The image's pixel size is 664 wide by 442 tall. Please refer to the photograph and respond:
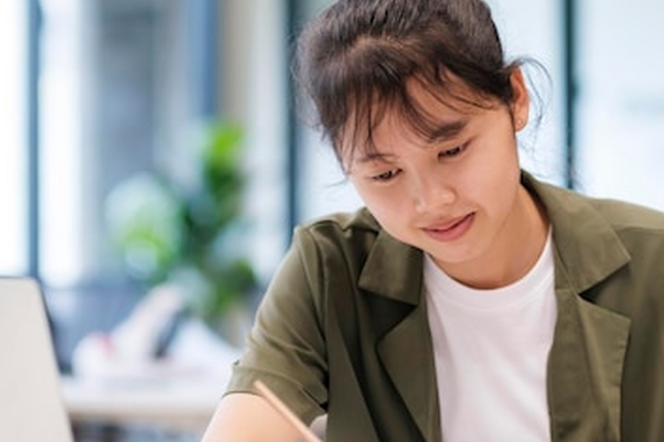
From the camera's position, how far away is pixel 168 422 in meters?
3.80

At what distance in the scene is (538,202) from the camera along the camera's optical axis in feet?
6.27

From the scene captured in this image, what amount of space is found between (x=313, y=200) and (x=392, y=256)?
19.5 ft

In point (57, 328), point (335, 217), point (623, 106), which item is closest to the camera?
point (335, 217)

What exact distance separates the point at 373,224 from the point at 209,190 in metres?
5.51

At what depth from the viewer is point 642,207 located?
1.90m

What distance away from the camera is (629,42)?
714cm

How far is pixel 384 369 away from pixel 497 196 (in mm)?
286

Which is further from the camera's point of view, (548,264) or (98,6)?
(98,6)

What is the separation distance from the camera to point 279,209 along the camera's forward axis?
25.8 ft

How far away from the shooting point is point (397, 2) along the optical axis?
1684 millimetres

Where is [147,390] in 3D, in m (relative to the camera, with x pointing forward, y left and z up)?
(4.04, 0.47, -0.43)

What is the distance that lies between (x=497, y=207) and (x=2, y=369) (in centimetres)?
67

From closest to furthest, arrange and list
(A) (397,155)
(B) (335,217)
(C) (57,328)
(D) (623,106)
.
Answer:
(A) (397,155) < (B) (335,217) < (C) (57,328) < (D) (623,106)

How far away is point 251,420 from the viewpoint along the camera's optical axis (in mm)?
1669

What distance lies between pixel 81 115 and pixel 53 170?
0.32m

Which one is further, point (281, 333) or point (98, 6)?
point (98, 6)

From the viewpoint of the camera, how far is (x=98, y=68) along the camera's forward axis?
7432mm

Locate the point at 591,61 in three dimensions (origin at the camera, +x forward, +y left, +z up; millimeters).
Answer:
(7216, -1171, 721)

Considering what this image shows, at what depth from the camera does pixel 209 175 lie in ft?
24.2

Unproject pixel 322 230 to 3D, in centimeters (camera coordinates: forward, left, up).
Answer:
(190, 1, -1)

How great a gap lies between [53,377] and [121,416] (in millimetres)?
2634
